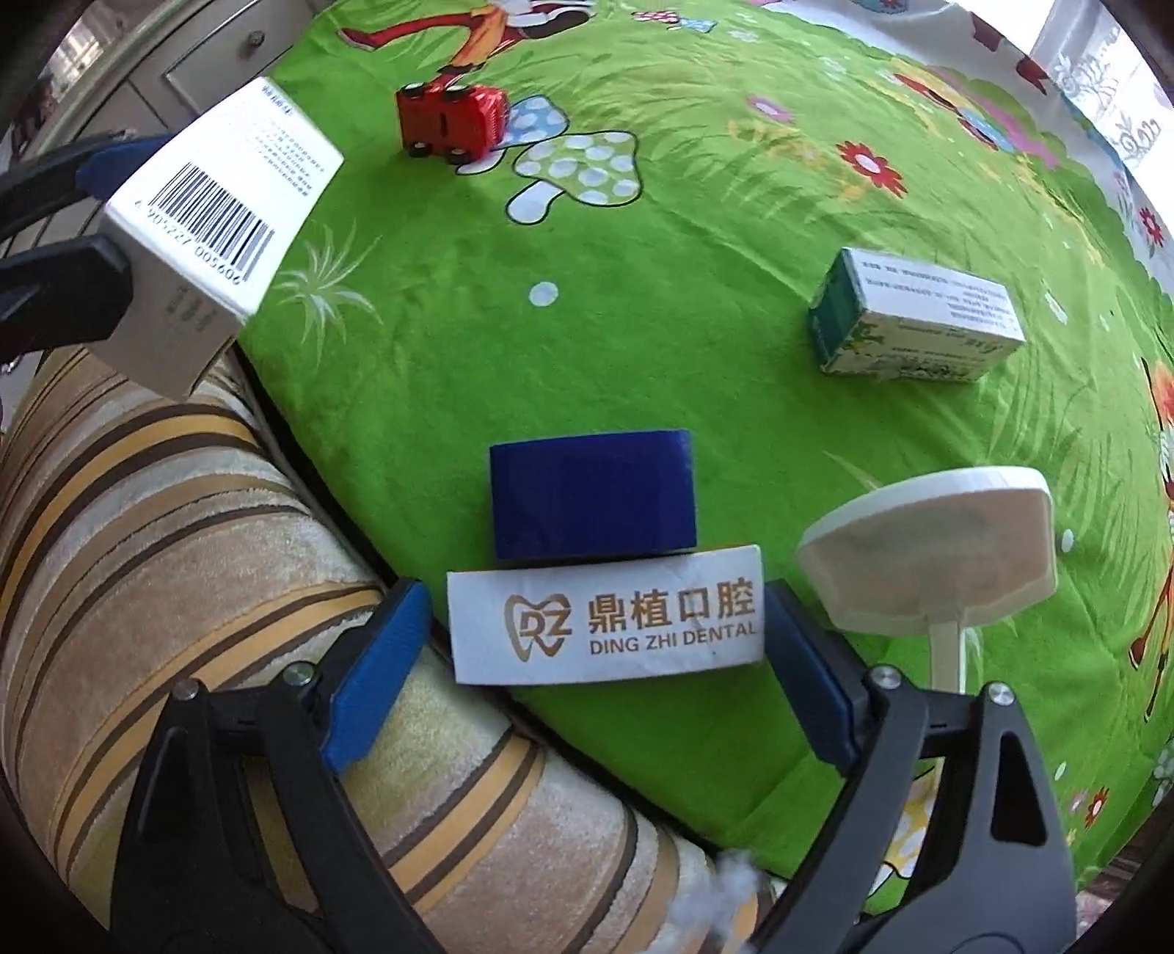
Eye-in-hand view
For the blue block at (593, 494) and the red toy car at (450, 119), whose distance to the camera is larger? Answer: the red toy car
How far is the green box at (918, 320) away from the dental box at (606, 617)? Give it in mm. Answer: ~115mm
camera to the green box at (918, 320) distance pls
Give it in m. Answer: ~0.097m
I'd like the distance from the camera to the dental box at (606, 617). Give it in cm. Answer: ~10.3cm
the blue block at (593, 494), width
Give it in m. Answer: ~0.029m
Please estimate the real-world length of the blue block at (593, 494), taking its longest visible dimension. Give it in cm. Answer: ~4.7cm
